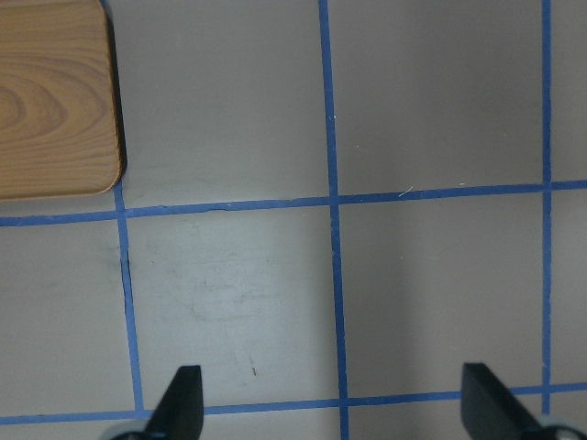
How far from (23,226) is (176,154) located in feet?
0.638

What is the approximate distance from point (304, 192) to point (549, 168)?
0.277 metres

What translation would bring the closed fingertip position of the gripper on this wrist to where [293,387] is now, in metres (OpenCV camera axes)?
(-0.016, 0.140, 0.340)

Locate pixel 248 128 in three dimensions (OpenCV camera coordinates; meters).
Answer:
(-0.055, -0.101, 0.472)

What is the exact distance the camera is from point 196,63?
465 mm

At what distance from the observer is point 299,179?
477 mm

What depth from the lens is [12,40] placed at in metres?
0.460

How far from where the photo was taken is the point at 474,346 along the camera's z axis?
0.496 metres

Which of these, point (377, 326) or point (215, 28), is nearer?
point (215, 28)

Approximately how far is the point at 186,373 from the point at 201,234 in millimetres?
354

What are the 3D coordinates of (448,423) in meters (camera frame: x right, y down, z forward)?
(0.179, 0.244, 0.505)

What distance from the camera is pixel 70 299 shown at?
489 mm

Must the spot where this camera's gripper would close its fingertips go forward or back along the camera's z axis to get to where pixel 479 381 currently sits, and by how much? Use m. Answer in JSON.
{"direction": "back", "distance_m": 0.028}

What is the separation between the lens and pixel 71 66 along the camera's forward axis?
0.463 metres

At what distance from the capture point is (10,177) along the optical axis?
0.474 m

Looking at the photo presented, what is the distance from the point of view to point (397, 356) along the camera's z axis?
1.630 feet

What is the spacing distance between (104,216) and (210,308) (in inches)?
6.27

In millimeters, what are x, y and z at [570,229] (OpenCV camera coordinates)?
(312, 12, 484)

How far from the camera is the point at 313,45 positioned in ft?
1.523

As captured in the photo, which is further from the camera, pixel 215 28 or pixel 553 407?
pixel 553 407

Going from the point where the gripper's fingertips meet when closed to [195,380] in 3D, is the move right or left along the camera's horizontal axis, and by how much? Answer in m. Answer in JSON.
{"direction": "left", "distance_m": 0.045}

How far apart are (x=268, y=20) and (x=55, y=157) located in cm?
28.0

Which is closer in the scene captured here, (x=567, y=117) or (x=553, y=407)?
(x=567, y=117)

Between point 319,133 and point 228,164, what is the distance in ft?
0.352

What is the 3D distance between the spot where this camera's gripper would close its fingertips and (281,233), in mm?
327
